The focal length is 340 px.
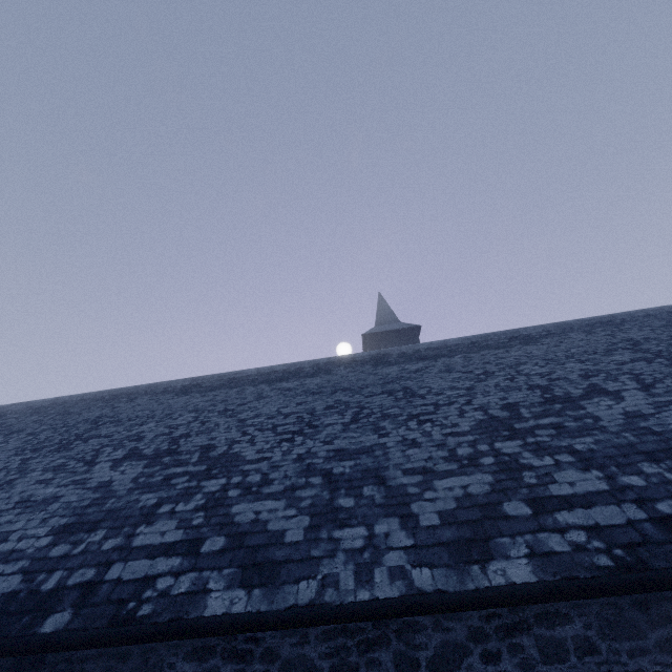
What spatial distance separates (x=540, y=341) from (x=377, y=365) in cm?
545

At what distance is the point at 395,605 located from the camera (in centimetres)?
381

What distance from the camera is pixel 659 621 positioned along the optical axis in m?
3.63

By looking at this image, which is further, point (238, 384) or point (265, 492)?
point (238, 384)

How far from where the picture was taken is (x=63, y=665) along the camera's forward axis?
13.5 ft

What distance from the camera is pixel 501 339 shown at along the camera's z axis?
468 inches

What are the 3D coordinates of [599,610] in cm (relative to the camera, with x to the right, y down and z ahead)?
(292, 305, 373)

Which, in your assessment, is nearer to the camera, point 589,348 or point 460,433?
point 460,433

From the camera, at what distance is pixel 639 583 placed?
3646mm

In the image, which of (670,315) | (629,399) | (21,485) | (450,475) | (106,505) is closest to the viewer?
(450,475)

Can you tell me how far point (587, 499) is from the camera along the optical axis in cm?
474

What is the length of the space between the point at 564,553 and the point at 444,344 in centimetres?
852

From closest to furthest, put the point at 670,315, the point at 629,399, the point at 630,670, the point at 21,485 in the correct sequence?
the point at 630,670, the point at 629,399, the point at 21,485, the point at 670,315

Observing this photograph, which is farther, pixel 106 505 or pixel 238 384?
pixel 238 384

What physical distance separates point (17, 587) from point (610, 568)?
7891mm

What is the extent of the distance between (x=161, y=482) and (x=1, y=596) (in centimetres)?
248

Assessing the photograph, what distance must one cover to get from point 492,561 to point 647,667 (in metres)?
1.60

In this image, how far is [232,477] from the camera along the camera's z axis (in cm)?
664

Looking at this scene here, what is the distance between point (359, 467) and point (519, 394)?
4.37 metres

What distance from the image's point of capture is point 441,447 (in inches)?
255

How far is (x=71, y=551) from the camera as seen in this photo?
5.38 meters

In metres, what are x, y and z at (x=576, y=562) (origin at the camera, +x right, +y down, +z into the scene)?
(2.81, 2.64, 3.92)

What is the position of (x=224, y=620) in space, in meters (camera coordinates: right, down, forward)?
(-1.31, 3.34, 3.95)
